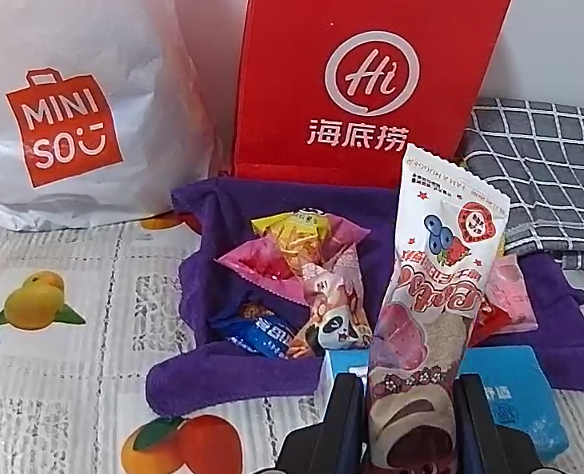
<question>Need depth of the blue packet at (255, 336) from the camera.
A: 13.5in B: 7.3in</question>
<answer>A</answer>
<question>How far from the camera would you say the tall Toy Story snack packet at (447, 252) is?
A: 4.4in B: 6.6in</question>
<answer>A</answer>
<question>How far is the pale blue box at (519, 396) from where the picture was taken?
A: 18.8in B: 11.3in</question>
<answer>B</answer>
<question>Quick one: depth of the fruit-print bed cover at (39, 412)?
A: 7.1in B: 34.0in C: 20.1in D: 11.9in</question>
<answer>D</answer>
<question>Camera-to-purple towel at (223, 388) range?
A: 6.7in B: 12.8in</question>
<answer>B</answer>
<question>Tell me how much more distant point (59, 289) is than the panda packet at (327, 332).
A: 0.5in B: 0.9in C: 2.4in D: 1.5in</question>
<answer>C</answer>
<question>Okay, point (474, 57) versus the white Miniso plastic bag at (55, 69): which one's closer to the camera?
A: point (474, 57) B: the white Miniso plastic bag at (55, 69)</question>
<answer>B</answer>
